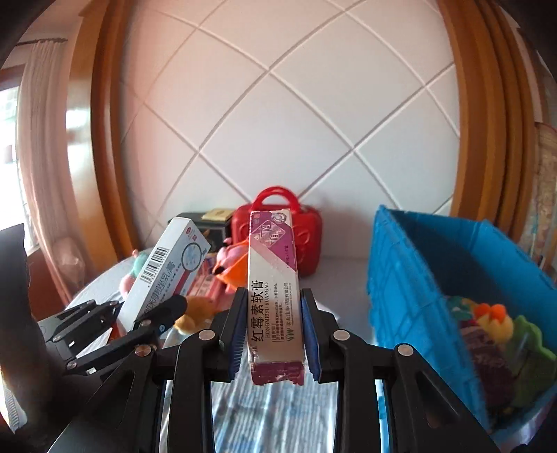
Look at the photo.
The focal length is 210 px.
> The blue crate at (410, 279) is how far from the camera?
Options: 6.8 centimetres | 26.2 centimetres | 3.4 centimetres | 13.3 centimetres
26.2 centimetres
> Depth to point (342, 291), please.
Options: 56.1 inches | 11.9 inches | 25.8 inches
25.8 inches
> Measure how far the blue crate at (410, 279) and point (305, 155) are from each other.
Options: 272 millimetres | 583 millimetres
583 millimetres
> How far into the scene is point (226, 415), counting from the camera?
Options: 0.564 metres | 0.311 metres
0.311 metres
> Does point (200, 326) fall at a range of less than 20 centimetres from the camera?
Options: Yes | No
No
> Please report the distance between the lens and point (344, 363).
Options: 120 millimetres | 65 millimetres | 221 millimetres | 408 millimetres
65 millimetres
